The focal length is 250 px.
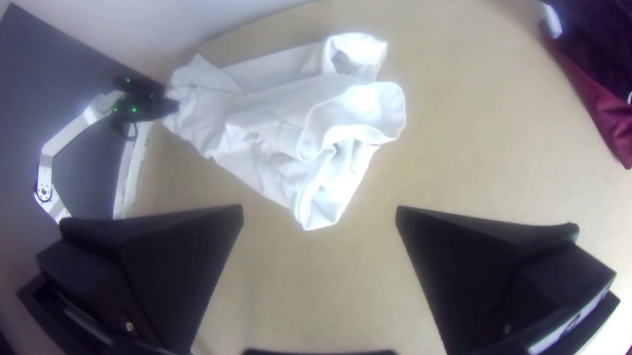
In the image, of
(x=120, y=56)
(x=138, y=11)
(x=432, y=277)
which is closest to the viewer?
(x=432, y=277)

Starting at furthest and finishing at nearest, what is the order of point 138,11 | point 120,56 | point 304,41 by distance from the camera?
point 120,56 > point 138,11 > point 304,41

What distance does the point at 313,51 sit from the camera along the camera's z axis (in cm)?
34.8

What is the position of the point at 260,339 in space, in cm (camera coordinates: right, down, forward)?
(-8.3, 24.5, 30.2)

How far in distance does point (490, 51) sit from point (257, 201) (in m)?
0.377

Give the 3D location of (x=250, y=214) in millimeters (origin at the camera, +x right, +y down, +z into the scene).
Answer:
(-96, 56, 353)

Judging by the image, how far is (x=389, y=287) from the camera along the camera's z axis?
23.4cm

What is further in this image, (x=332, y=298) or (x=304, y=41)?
(x=304, y=41)

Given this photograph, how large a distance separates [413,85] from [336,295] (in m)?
0.263

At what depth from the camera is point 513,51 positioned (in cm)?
19.4

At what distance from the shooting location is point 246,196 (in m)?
0.365

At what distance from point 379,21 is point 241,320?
504 millimetres

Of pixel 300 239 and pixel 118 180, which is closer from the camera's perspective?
pixel 300 239

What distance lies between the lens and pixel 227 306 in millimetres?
347

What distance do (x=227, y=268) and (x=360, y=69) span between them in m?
0.357

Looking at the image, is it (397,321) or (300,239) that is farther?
(300,239)

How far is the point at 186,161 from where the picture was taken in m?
0.489

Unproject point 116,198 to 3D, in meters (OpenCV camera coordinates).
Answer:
(-0.823, 0.118, 0.769)

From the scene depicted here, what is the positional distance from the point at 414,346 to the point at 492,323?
22.4 cm

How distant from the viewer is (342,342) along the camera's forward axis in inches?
9.62

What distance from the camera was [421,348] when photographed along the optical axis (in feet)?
0.650

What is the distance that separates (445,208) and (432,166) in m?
0.046

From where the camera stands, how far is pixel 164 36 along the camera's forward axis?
0.725 meters
